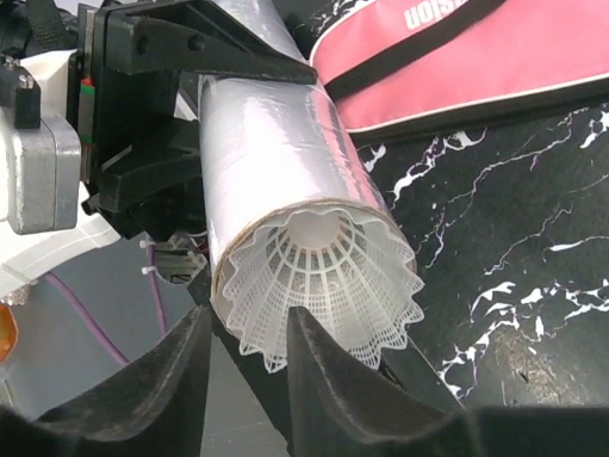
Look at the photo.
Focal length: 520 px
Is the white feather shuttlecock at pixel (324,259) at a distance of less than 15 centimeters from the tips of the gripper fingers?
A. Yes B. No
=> A
